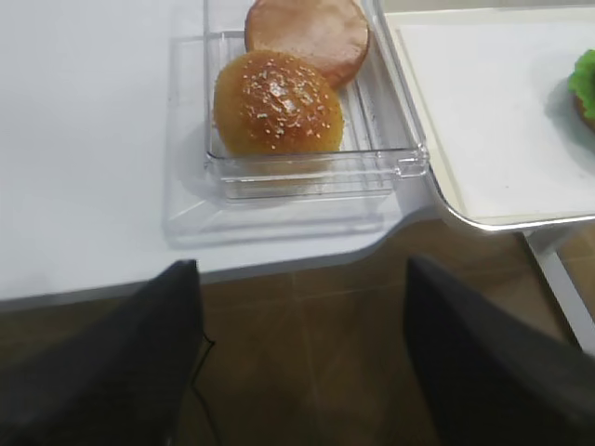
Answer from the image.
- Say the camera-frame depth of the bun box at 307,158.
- The bun box at 307,158 is at a depth of 10.5 in.
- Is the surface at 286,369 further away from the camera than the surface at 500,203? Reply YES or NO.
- YES
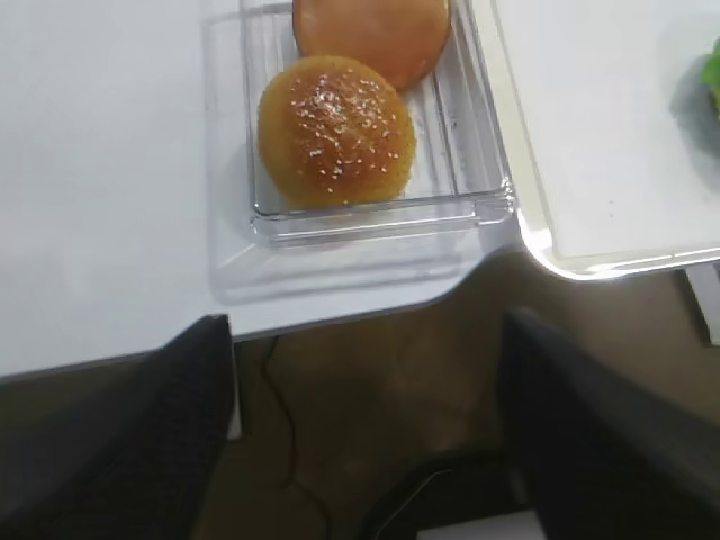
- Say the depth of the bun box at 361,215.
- The bun box at 361,215 is at a depth of 11.0 in.
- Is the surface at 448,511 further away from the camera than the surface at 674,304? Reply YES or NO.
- NO
